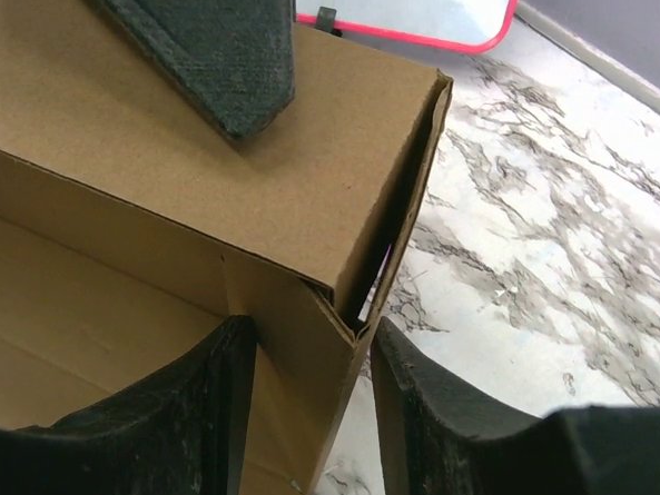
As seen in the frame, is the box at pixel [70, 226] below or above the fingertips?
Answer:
above
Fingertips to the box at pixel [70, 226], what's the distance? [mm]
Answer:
141
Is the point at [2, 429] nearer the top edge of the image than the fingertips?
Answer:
no
